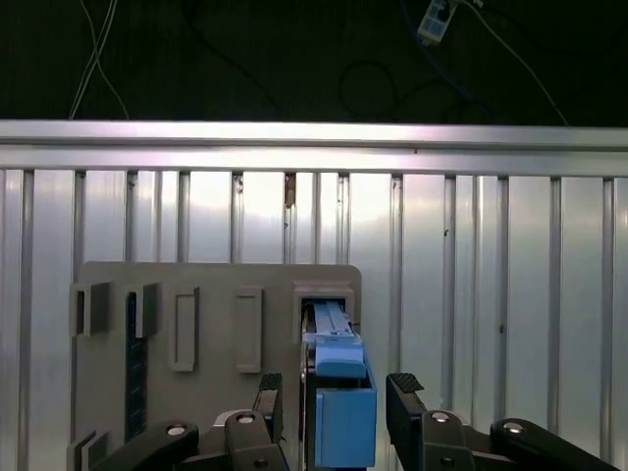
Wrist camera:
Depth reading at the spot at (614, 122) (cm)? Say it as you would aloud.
One hundred eleven centimetres

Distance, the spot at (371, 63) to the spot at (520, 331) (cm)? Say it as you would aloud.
One hundred centimetres

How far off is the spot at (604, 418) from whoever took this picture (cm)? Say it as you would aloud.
Twenty-nine centimetres

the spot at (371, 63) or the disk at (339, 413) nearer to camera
The disk at (339, 413)

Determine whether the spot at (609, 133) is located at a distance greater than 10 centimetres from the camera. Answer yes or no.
Yes

